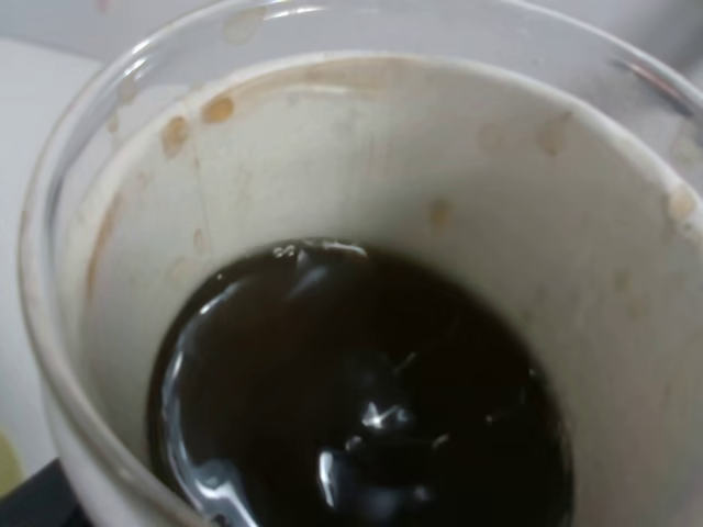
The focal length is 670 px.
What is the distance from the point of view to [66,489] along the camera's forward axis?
86mm

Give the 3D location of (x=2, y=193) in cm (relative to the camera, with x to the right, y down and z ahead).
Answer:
(-18.2, -3.7, 35.0)

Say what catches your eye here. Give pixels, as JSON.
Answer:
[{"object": "clear-rimmed plastic cup", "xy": [363, 144]}]

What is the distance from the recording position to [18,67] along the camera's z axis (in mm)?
407

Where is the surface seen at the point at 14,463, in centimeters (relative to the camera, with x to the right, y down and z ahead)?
(-11.0, 6.5, 21.9)

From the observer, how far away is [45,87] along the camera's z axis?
40.5 cm

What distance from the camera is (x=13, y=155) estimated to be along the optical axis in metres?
0.368

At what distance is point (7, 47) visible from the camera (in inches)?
16.29

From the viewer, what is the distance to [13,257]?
12.99 inches

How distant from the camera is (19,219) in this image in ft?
1.130

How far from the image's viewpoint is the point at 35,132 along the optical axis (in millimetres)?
382
